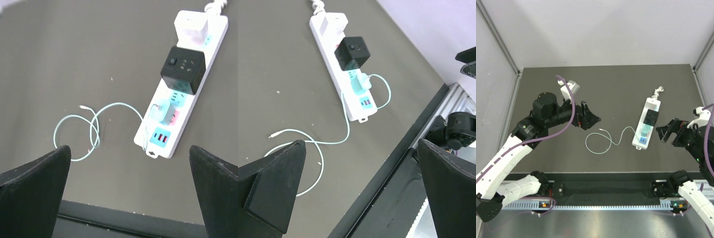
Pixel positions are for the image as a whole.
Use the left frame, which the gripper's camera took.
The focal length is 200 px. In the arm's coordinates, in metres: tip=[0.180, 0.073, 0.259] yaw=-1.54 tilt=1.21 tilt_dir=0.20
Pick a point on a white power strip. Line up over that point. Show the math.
White power strip: at (211, 48)
Where the gripper would land: (185, 170)
Offset right in the image ~ 0.071 m
Offset up in the image ~ 0.226 m
Image right, in the arm's axes = (cos(yaw), sin(yaw)) = (cos(-1.54), sin(-1.54)) = (0.031, -1.000)
Image up, in the arm's axes = (-sin(yaw), cos(yaw)) = (1.000, 0.031)
Move = offset right * image right + offset up * image up = 0.071 * (0.031, -1.000) + 0.226 * (1.000, 0.031) = (0.228, -0.064) m
Target = tip + move = (0.180, 0.073) + (0.228, -0.064) = (0.408, 0.009) m
Distance to move = sqrt(0.228**2 + (-0.064)**2) = 0.237 m
Lined up before moving (within 0.02 m)? 0.237 >= 0.02, so no
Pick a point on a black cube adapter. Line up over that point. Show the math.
Black cube adapter: at (182, 68)
Where the gripper would land: (185, 170)
Offset right in the image ~ 0.022 m
Offset up in the image ~ 0.158 m
Image right, in the arm's axes = (cos(yaw), sin(yaw)) = (cos(-1.54), sin(-1.54)) = (0.031, -1.000)
Image up, in the arm's axes = (-sin(yaw), cos(yaw)) = (1.000, 0.031)
Move = offset right * image right + offset up * image up = 0.022 * (0.031, -1.000) + 0.158 * (1.000, 0.031) = (0.159, -0.017) m
Target = tip + move = (0.180, 0.073) + (0.159, -0.017) = (0.339, 0.056) m
Distance to move = sqrt(0.159**2 + (-0.017)**2) = 0.160 m
Lined up before moving (within 0.02 m)? 0.160 >= 0.02, so no
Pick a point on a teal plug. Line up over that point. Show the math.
Teal plug: at (165, 111)
Where the gripper would land: (185, 170)
Offset right in the image ~ -0.018 m
Offset up in the image ~ 0.099 m
Image right, in the arm's axes = (cos(yaw), sin(yaw)) = (cos(-1.54), sin(-1.54)) = (0.031, -1.000)
Image up, in the arm's axes = (-sin(yaw), cos(yaw)) = (1.000, 0.031)
Move = offset right * image right + offset up * image up = -0.018 * (0.031, -1.000) + 0.099 * (1.000, 0.031) = (0.098, 0.021) m
Target = tip + move = (0.180, 0.073) + (0.098, 0.021) = (0.278, 0.094) m
Distance to move = sqrt(0.098**2 + 0.021**2) = 0.100 m
Lined up before moving (within 0.02 m)? 0.100 >= 0.02, so no
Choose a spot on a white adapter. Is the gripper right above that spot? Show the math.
White adapter: at (190, 27)
Where the gripper would land: (185, 170)
Offset right in the image ~ 0.041 m
Offset up in the image ~ 0.240 m
Image right, in the arm's axes = (cos(yaw), sin(yaw)) = (cos(-1.54), sin(-1.54)) = (0.031, -1.000)
Image up, in the arm's axes = (-sin(yaw), cos(yaw)) = (1.000, 0.031)
Move = offset right * image right + offset up * image up = 0.041 * (0.031, -1.000) + 0.240 * (1.000, 0.031) = (0.241, -0.034) m
Target = tip + move = (0.180, 0.073) + (0.241, -0.034) = (0.421, 0.039) m
Distance to move = sqrt(0.241**2 + (-0.034)**2) = 0.243 m
Lined up (within 0.02 m)? 0.243 >= 0.02, so no
